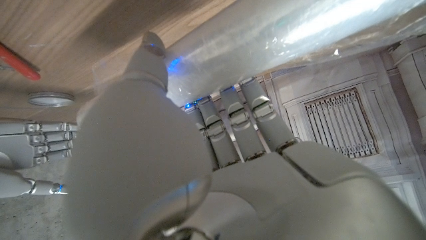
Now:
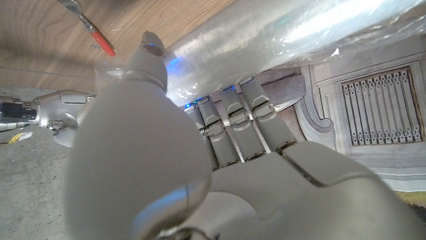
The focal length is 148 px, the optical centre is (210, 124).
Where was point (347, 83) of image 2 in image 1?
[309, 103]
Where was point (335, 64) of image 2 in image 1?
[296, 86]
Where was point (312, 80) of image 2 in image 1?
[279, 101]
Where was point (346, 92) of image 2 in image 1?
[309, 111]
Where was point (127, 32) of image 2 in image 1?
[56, 49]
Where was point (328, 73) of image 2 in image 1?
[292, 95]
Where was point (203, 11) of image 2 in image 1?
[162, 28]
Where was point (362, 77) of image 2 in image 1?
[320, 98]
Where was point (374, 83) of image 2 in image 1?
[331, 103]
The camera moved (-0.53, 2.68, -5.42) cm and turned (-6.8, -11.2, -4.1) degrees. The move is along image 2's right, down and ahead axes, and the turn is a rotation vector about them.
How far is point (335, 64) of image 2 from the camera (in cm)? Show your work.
Match in image 1: (296, 86)
Lens distortion: small, but non-square pixels can throw off triangulation
Depth by eye ≈ 46.6 cm
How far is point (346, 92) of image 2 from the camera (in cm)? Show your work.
Match in image 1: (309, 111)
Lens distortion: small
Corrected for the turn = (309, 111) rotated by (6.8, 11.2, 4.1) degrees = (362, 99)
Parallax in x = 362 - 346 = 16 px
Pixels from centre = 362 - 210 = 152 px
Depth = (focal length · move right - pixels from centre · move ahead) / parallax = (148 · (-0.53) - 152 · (-5.42)) / 16 = (-78.44 - (-823.84)) / 16 = 745.4 / 16 = 46.6 cm
